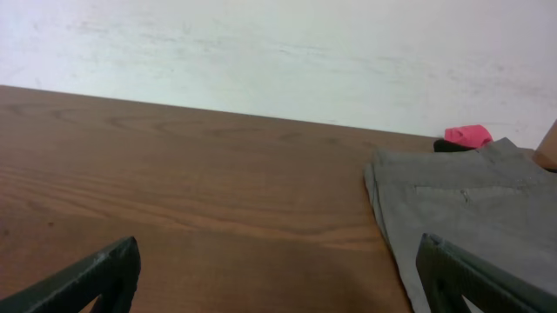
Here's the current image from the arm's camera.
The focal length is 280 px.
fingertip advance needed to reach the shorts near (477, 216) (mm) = 212
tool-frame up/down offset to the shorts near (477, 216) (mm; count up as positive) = -140
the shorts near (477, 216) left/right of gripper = right
